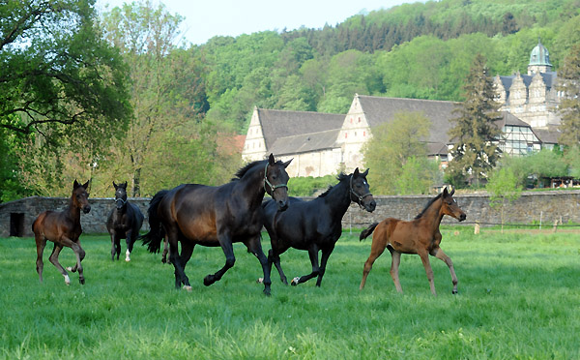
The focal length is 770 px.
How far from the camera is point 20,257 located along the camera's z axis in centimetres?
2027

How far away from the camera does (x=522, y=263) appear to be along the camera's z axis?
64.1 feet

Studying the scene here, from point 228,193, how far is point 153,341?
571 cm

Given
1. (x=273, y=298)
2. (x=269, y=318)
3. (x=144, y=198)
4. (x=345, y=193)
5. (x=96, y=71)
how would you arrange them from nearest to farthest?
1. (x=269, y=318)
2. (x=273, y=298)
3. (x=345, y=193)
4. (x=96, y=71)
5. (x=144, y=198)

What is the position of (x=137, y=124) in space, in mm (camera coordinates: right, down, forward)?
(-8609, -3143, 43469)

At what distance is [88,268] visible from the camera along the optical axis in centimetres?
1722

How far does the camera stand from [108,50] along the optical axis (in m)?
34.3

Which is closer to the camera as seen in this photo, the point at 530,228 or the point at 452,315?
the point at 452,315

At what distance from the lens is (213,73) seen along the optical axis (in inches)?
1957

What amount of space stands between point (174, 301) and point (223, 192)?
253 centimetres

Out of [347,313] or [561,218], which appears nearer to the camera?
[347,313]

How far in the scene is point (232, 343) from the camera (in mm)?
6930

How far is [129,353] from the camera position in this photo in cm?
658

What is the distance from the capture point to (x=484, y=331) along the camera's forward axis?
8.11 meters

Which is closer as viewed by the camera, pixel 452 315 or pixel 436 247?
pixel 452 315

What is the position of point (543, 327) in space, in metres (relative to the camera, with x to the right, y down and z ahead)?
(2.86, 1.66, 8.66)

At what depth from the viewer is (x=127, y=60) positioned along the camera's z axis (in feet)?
151

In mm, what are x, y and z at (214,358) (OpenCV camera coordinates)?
(-631, 1483, 6391)

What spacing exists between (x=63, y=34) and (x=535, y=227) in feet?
108

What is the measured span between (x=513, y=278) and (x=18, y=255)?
1345 cm

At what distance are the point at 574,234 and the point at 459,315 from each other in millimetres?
29818

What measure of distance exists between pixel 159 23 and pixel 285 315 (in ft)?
132

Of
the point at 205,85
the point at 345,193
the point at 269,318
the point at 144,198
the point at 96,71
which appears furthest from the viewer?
the point at 205,85
